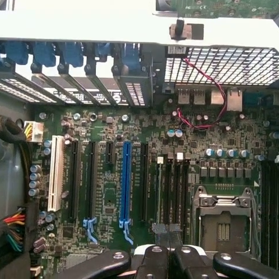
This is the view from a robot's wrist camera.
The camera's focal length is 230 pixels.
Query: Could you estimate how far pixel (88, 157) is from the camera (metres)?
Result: about 0.278 m
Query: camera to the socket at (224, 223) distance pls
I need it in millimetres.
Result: about 259 mm
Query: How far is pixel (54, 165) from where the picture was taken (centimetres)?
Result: about 27.0 cm
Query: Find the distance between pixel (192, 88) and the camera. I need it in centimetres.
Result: about 25.2 cm
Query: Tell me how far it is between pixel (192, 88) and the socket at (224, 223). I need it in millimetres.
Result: about 161 mm
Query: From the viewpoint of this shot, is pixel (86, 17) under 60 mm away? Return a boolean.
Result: false
